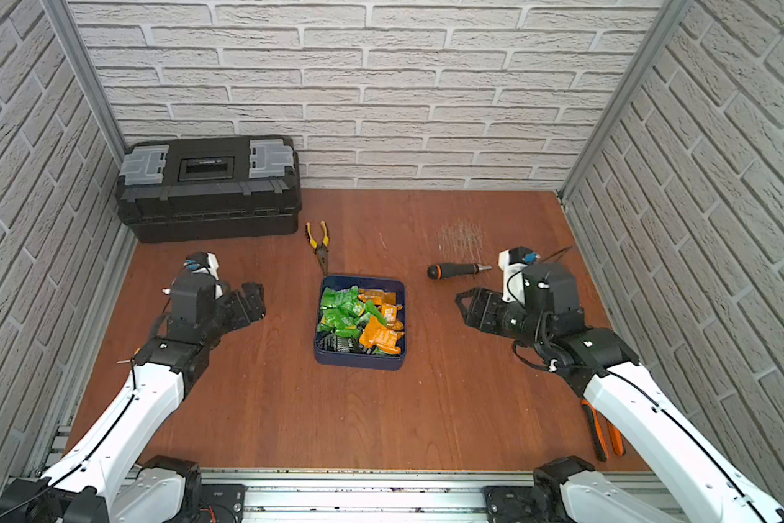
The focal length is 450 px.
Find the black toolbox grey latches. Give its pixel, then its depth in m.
(215, 188), 0.996 m
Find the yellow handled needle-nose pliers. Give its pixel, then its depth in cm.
(321, 250), 109.2 cm
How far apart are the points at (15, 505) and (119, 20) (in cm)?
85.9
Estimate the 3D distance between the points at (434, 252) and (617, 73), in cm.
56.4
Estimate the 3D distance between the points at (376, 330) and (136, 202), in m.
0.588
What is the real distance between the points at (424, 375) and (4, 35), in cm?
97.3
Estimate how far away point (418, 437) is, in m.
0.835
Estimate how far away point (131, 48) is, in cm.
96.2
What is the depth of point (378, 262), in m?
1.086
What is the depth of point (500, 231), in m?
1.159
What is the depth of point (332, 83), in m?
1.024
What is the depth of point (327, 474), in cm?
82.0
